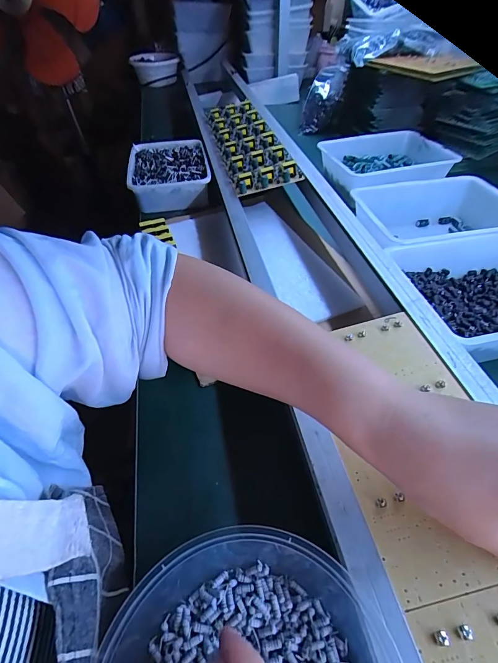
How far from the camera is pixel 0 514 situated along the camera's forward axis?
16.0 cm

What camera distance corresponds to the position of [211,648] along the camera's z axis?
19.6 cm

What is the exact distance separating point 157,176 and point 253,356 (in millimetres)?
526

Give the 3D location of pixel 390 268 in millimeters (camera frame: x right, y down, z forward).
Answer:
(151, -67, 372)

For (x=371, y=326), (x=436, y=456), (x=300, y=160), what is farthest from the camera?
(x=300, y=160)

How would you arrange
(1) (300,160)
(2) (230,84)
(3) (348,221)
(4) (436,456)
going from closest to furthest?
(4) (436,456), (3) (348,221), (1) (300,160), (2) (230,84)

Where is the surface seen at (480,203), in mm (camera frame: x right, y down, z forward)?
(361, -200, 546)

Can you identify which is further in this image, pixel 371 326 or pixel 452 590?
pixel 371 326

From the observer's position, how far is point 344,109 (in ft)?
2.71

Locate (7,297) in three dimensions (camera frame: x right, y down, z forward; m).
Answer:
(-0.122, -0.017, 0.176)

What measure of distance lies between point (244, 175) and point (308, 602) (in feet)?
1.74

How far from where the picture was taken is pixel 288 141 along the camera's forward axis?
2.048ft

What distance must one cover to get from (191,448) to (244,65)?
1.26m

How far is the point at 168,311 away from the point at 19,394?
0.10 meters

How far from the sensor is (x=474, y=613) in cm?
18.9

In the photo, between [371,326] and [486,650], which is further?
[371,326]

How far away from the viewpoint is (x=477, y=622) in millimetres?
186

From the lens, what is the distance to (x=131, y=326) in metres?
0.24

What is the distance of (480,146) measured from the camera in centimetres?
68.1

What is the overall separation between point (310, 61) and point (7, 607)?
1524mm

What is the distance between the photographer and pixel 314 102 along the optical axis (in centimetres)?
89.8

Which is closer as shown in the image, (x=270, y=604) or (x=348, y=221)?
(x=270, y=604)

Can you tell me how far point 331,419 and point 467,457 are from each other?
0.210 feet
